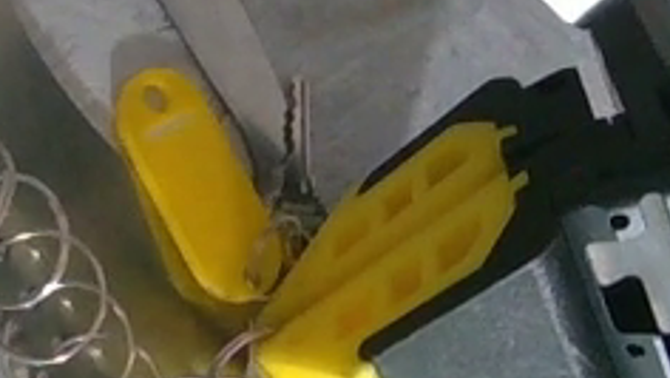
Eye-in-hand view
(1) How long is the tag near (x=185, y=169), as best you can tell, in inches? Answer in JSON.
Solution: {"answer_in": 1.9}
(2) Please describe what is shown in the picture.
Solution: The picture shows a close view of a yellow plastic tag and a metal key beside yellow gripper fingers with rectangular recesses, with coiled metal wire at the left and grey metal parts at the right.
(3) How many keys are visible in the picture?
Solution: There is one key visible.
